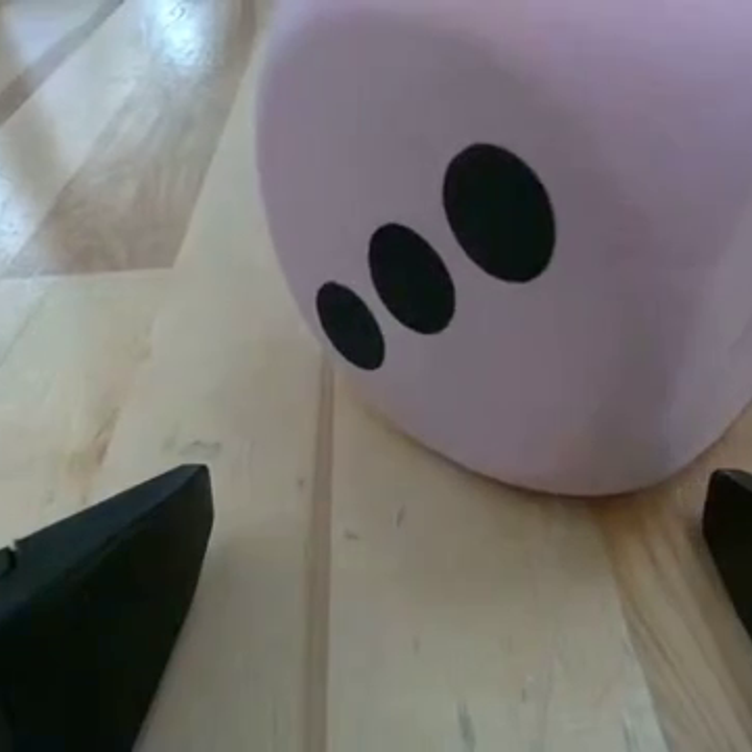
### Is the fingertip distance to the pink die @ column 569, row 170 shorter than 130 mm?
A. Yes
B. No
A

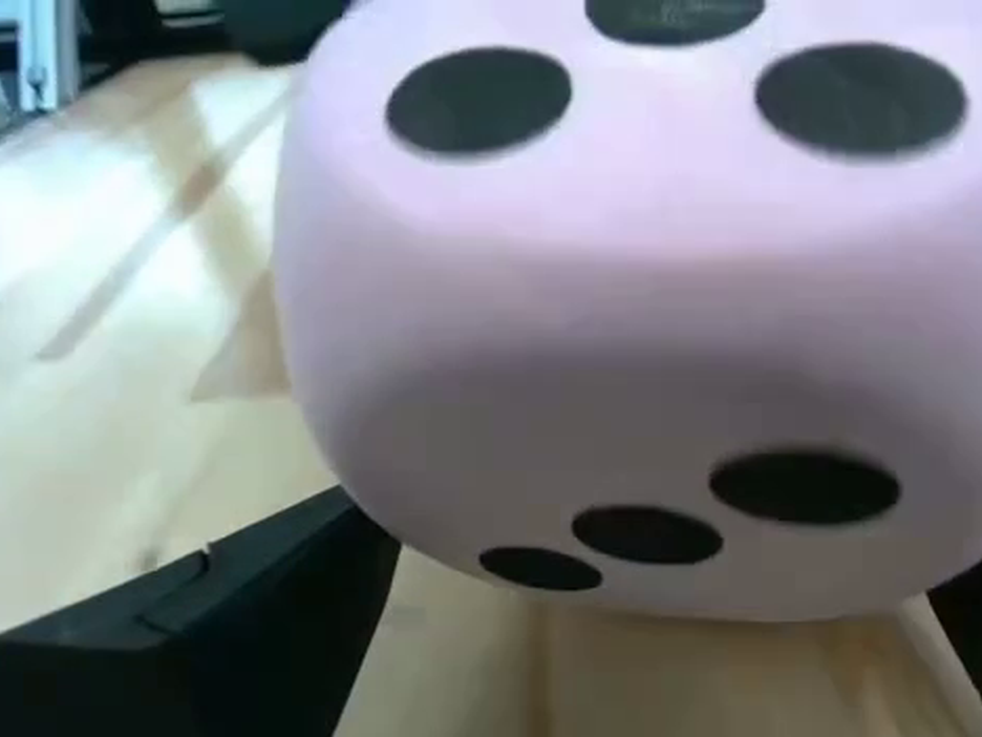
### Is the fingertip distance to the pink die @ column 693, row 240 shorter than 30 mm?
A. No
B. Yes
A

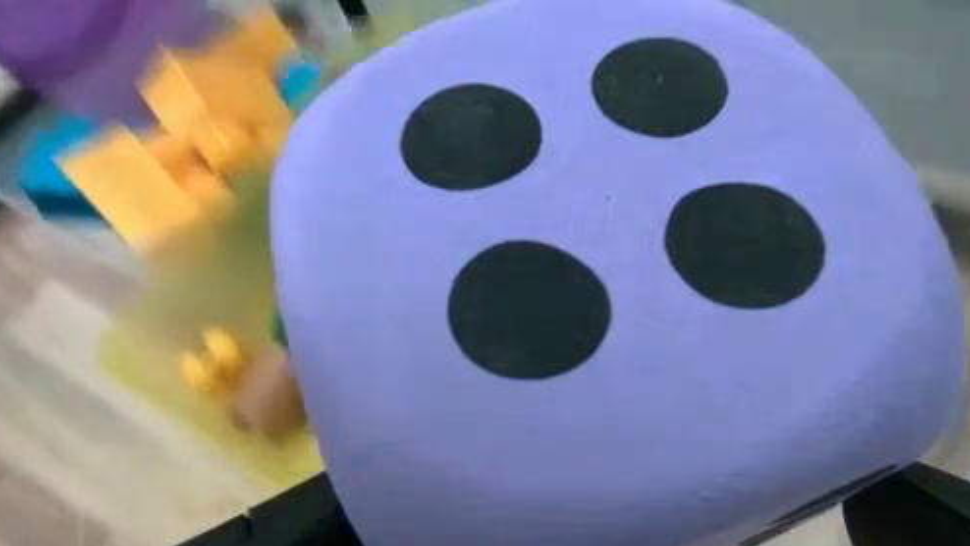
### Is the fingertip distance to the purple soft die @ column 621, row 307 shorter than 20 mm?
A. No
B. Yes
A

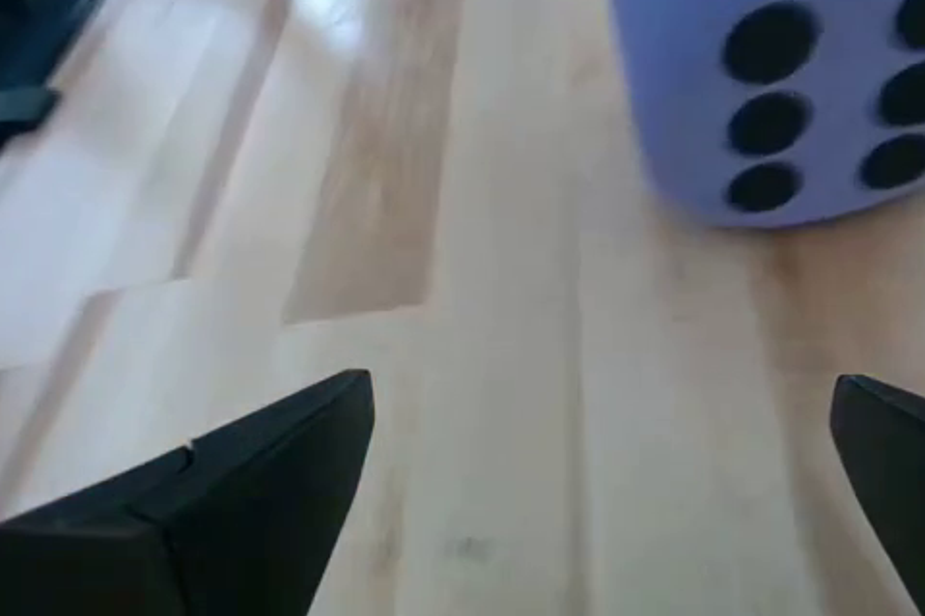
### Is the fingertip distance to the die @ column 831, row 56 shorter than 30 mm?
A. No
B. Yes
A

